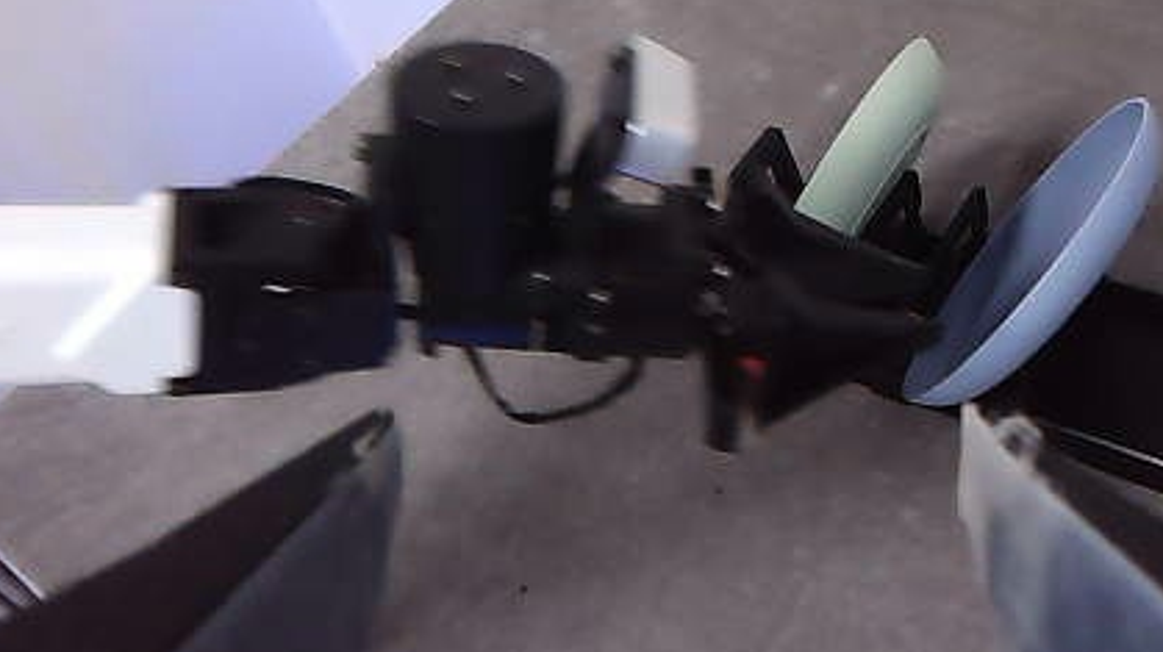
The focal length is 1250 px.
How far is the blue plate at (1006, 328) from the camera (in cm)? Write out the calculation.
Real size ~ 18.0 cm
Edge pixels: (924, 403), (1158, 122)
Size in the image = sqrt((1158 - 924)**2 + (403 - 122)**2) = 366 px
Distance from the camera = focal length * real size / size in the image = 1250 * 18.0 / 366 = 61.5 cm
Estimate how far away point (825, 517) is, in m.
0.68
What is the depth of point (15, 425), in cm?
90.3
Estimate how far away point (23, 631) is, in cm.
8.4
